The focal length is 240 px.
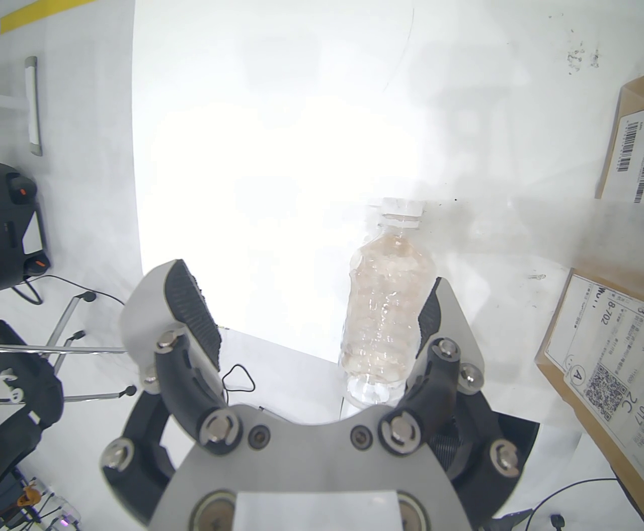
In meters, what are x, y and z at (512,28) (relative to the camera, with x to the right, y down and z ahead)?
(0.142, -0.171, 0.150)

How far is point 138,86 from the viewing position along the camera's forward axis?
0.800 ft

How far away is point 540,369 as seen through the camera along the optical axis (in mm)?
204

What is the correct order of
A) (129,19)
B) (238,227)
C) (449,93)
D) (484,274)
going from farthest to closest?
(129,19)
(238,227)
(484,274)
(449,93)

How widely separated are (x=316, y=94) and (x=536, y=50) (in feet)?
0.542

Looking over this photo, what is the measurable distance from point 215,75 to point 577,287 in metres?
0.363

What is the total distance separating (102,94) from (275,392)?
1.529m

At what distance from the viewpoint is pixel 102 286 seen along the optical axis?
4.221 ft

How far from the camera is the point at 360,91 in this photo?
7.52 inches

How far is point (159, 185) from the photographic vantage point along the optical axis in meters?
0.272

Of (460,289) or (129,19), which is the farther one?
(129,19)

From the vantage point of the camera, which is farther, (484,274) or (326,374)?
(326,374)

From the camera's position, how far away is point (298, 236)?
0.242 meters

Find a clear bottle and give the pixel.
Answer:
(388, 296)

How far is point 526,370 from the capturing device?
217mm

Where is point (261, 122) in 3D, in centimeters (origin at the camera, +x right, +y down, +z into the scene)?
(-4.8, -13.4, 22.0)

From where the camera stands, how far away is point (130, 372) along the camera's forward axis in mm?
1448

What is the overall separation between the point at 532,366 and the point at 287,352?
0.933 meters
